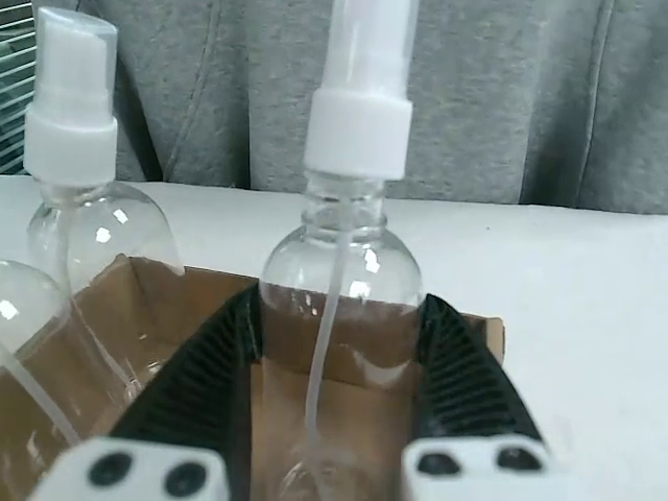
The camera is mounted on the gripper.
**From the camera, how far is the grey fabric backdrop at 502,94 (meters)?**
around 0.26 m

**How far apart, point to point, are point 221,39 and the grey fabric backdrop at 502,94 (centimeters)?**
around 17 cm

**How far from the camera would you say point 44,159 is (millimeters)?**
around 120 mm

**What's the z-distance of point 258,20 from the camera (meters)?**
around 0.26 m

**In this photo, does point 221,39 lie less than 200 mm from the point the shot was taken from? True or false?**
false

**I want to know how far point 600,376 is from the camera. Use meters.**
around 0.20 m

